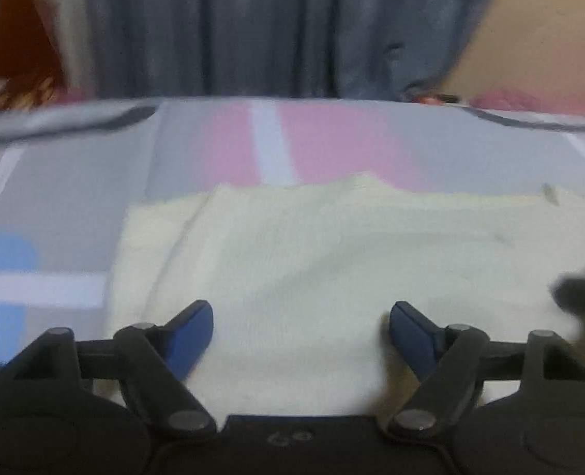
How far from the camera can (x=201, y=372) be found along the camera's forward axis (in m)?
0.143

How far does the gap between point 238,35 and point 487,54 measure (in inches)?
31.80

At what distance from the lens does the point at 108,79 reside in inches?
40.10

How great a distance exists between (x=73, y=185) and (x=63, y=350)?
194 mm

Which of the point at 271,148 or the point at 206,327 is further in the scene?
the point at 271,148

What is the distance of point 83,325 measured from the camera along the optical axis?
159 mm

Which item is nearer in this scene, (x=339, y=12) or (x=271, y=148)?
(x=271, y=148)

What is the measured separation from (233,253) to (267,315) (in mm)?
41

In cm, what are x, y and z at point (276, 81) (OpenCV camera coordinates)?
(-5.1, -47.6, 110.2)

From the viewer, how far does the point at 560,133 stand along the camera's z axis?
1.090 feet

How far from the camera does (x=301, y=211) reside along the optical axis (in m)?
0.215

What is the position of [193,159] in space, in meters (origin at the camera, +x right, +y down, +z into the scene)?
(-0.070, -0.055, 0.262)

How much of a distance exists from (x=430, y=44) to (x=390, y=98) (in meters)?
0.212

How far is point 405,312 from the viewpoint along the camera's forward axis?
13.7 centimetres

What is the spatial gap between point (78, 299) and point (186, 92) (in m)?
1.031

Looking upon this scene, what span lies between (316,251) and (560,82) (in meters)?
1.464

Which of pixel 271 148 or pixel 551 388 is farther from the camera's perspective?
pixel 271 148

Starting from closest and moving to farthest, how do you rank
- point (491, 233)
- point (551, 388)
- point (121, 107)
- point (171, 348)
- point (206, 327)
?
point (551, 388) < point (171, 348) < point (206, 327) < point (491, 233) < point (121, 107)

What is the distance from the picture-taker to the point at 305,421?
6.2 cm

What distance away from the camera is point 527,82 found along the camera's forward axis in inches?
43.37

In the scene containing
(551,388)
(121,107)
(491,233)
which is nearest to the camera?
(551,388)

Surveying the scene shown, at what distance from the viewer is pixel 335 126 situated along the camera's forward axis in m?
0.306

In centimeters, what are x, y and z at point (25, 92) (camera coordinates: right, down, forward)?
(-81.8, -42.3, 89.1)
